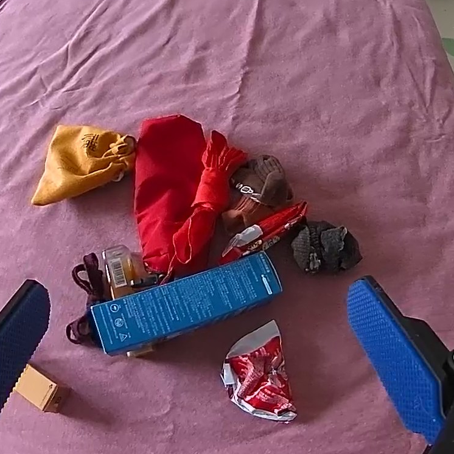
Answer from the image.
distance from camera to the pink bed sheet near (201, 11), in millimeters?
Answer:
622 mm
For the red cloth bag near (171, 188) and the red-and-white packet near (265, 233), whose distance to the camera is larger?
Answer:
the red cloth bag
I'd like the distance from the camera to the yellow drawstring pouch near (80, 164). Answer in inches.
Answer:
17.6 in
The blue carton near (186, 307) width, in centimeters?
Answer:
4.9 cm
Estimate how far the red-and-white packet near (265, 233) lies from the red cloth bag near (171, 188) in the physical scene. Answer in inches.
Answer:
4.7 in
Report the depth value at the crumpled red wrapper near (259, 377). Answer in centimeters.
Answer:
30.4 cm
